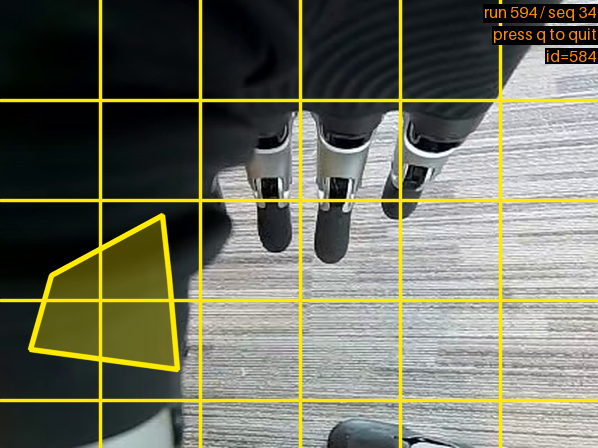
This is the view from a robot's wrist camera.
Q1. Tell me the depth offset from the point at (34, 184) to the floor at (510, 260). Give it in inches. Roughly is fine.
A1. about 20 inches

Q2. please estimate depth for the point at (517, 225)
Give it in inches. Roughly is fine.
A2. about 22 inches

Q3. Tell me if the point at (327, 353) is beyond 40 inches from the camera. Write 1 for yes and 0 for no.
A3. 0

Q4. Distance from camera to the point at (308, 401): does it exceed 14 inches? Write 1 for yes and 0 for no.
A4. 1

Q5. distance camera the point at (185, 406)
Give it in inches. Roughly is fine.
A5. about 22 inches

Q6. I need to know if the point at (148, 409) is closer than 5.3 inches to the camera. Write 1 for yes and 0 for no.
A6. 1

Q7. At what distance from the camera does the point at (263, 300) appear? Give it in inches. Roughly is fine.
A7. about 24 inches

